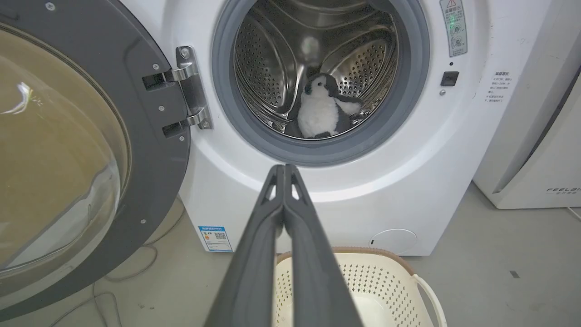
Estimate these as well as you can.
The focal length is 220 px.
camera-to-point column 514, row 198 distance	64.9 cm
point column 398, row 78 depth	36.3 cm
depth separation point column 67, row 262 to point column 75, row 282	7.2 cm
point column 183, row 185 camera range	47.6 cm
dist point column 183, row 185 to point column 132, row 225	13.7 cm
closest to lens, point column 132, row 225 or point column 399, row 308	Point column 132, row 225
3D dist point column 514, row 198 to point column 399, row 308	54.8 cm
